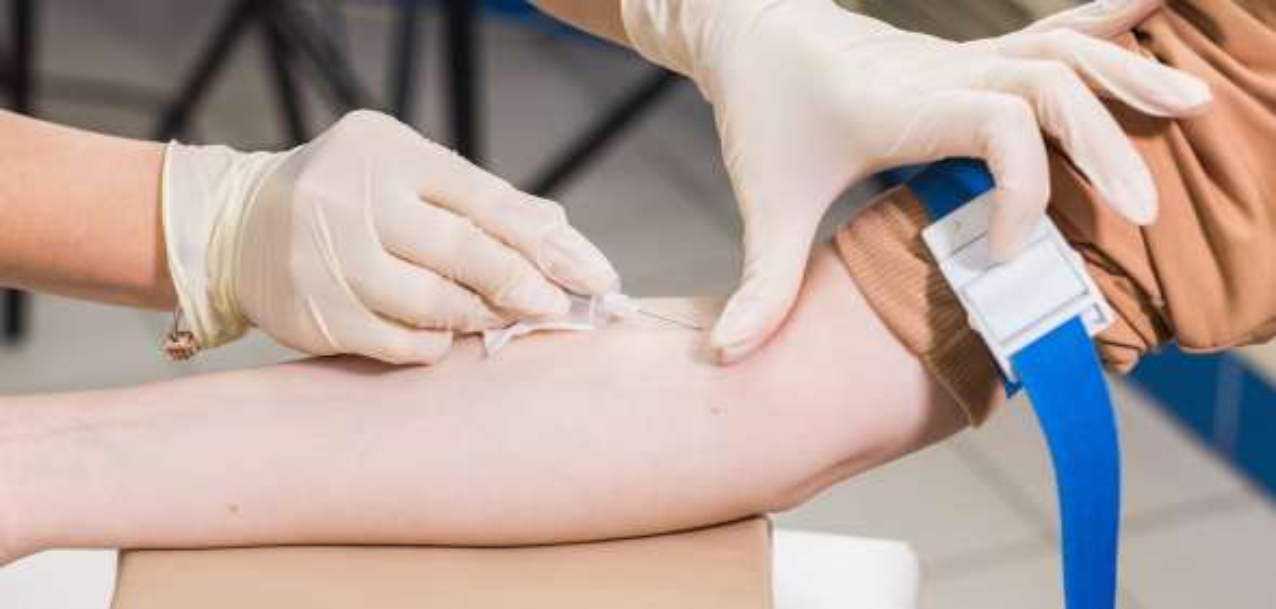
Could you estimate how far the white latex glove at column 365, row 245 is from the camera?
89.1 cm

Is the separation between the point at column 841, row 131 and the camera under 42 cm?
no

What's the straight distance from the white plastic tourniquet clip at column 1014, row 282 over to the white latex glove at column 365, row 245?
23.9 cm

